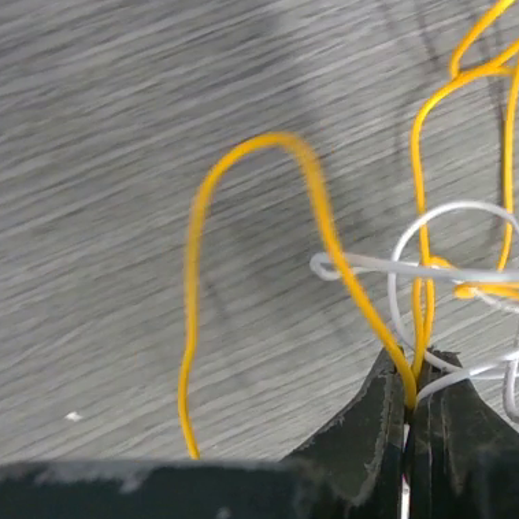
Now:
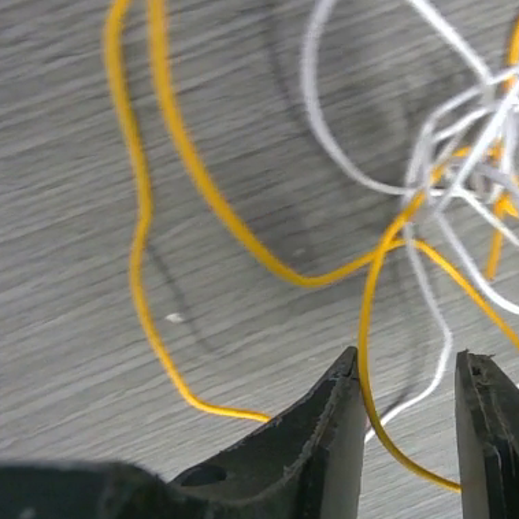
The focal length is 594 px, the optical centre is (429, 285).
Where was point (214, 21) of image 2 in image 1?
[89, 154]
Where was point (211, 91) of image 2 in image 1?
[92, 213]
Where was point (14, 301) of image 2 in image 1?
out of view
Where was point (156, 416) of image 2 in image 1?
hidden
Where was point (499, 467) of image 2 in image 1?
on the gripper
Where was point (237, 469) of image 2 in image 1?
on the gripper
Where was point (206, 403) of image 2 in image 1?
hidden
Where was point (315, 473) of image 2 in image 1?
on the gripper
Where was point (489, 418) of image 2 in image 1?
on the gripper
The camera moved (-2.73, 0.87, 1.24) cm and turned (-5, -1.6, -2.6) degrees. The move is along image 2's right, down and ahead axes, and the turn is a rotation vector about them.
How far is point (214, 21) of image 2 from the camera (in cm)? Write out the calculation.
Match in image 1: (89, 154)
Lens distortion: small
With the camera's turn undone = (89, 154) rotated by (5, 1.6, 2.6) degrees = (110, 86)
Disparity in x = 110 - 214 = -104 px
Pixels from centre = 110 - 429 = -319 px
Depth = (focal length · move right - pixels from centre · move ahead) / disparity = (594 · (-2.73) - (-319) · 1.24) / (-104) = (-1621.62 - (-395.56)) / (-104) = -1226.06 / (-104) = 11.8 cm
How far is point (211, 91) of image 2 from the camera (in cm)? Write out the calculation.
Match in image 1: (92, 213)
Lens distortion: small
With the camera's turn undone = (92, 213) rotated by (5, 1.6, 2.6) degrees = (113, 146)
Disparity in x = 113 - 211 = -98 px
Pixels from centre = 113 - 429 = -316 px
Depth = (focal length · move right - pixels from centre · move ahead) / disparity = (594 · (-2.73) - (-316) · 1.24) / (-98) = (-1621.62 - (-391.84)) / (-98) = -1229.78 / (-98) = 12.5 cm
